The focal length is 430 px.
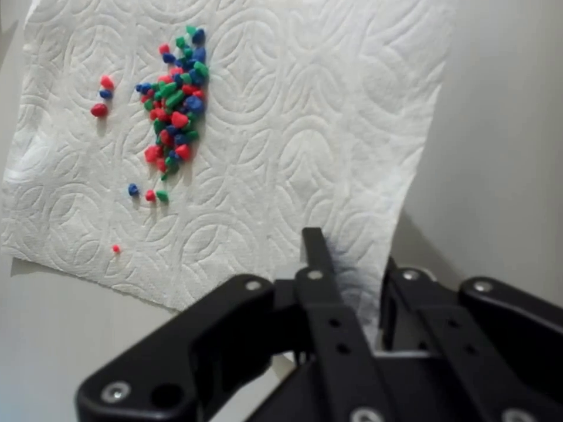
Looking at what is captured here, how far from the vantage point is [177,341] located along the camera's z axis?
3.75 inches

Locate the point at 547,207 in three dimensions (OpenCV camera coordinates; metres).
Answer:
(0.099, -0.001, 0.166)

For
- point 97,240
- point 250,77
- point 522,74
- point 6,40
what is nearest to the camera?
point 522,74

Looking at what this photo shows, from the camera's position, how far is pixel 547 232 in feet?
0.546

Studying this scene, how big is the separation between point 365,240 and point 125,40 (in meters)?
0.190

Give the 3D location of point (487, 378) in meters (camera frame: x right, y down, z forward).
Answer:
(0.037, 0.030, 0.080)

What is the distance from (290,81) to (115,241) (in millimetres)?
137

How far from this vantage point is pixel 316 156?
19.5 centimetres

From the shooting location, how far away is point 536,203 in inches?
6.60

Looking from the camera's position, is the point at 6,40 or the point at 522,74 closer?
the point at 522,74

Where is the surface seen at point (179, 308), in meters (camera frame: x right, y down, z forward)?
(-0.056, 0.053, 0.232)

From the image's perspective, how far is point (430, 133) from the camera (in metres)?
0.182

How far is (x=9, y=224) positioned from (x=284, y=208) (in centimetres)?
20.2

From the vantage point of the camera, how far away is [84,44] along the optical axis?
0.854 ft

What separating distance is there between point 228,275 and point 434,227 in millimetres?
101

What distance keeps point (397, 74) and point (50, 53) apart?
230 mm

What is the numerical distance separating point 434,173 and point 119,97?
18.0 cm

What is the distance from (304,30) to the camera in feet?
0.665

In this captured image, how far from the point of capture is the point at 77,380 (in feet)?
0.868

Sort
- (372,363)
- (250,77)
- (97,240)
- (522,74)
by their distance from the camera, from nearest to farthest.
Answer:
(372,363), (522,74), (250,77), (97,240)

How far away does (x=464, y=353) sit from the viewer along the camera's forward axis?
8.9 cm

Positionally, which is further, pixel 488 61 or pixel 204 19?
pixel 204 19

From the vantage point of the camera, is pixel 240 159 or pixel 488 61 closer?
pixel 488 61
